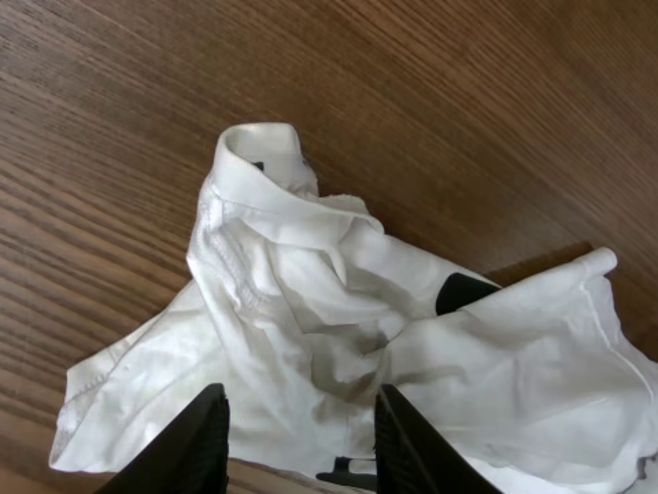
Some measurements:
Relative to my fingertips, how far to the side is the white cloth at (299, 323) (cm)? Number only. Count left as positive.
Answer: 0.2
depth of the white cloth at (299, 323)
Answer in cm. Number only.
Answer: 20.1
